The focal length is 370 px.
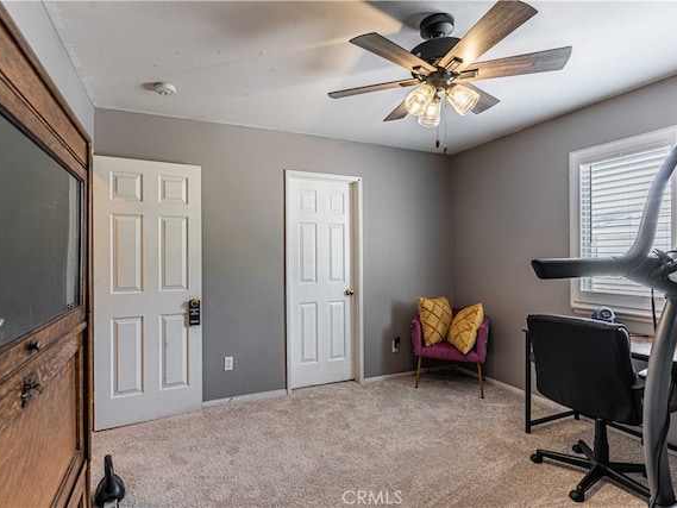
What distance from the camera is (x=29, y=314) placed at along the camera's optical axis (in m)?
0.95

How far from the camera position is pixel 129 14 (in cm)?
169

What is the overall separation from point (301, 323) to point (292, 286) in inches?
15.2

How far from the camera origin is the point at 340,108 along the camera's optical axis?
289 centimetres

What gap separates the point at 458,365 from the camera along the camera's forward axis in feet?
13.3

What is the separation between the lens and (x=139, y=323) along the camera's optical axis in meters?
2.80

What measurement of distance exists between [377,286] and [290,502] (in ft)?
7.49

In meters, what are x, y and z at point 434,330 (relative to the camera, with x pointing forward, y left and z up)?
(3.60, -0.93, -0.74)

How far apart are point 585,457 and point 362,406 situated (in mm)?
1551

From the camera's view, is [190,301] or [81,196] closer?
[81,196]

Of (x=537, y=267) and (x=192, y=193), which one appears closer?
(x=537, y=267)

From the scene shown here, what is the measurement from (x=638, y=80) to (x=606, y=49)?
2.02ft

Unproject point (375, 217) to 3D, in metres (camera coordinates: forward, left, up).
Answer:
(3.86, -0.38, 0.39)

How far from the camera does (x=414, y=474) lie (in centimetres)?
215

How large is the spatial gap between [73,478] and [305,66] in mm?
2275

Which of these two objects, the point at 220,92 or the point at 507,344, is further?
the point at 507,344

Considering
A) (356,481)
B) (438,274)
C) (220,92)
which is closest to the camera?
(356,481)

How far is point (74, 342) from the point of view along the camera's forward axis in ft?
4.36

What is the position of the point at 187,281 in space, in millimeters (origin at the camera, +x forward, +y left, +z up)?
(2955, 1237, -223)

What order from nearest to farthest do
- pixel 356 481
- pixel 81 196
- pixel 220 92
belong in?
pixel 81 196, pixel 356 481, pixel 220 92

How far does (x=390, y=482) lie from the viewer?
2066 millimetres

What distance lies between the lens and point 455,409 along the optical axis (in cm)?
305

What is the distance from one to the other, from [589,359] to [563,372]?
0.61 ft
